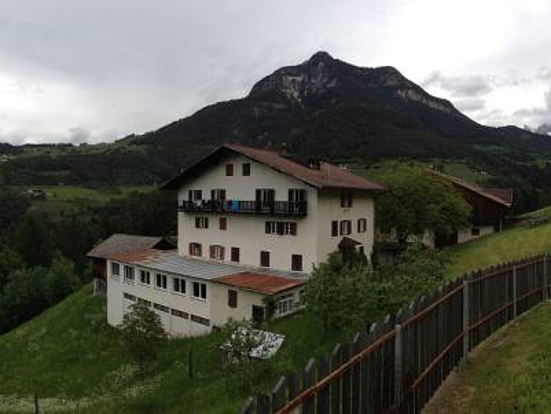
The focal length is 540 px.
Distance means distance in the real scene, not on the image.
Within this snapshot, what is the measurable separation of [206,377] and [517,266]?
19288mm

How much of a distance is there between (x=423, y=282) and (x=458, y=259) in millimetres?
22255

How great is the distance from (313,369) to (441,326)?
17.3ft

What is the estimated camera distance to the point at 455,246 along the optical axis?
51.0 meters

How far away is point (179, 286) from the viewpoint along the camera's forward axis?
133ft

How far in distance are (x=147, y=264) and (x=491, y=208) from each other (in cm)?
3545

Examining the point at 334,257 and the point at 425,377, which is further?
the point at 334,257

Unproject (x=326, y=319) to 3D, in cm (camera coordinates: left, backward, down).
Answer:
(-246, -2535, 535)

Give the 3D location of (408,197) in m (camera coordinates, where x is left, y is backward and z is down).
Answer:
(-12.50, -48.88, -0.91)

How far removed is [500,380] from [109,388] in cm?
2726

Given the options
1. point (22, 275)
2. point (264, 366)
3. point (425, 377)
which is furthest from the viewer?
point (22, 275)

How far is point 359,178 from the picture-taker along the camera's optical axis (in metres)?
46.5

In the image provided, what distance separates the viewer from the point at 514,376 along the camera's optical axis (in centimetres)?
1008

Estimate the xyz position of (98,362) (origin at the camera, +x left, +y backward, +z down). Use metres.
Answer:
(11.93, -38.88, 10.65)

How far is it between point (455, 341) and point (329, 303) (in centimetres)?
1357

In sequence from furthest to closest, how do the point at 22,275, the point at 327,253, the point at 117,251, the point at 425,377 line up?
the point at 22,275 > the point at 117,251 > the point at 327,253 > the point at 425,377

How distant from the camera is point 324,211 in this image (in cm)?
3894

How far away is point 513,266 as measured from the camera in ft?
46.7

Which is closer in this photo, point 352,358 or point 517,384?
point 352,358

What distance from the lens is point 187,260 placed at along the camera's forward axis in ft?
149

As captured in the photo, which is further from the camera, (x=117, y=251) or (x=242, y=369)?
(x=117, y=251)

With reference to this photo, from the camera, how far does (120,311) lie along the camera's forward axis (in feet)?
155

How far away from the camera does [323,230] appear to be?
38.8 meters
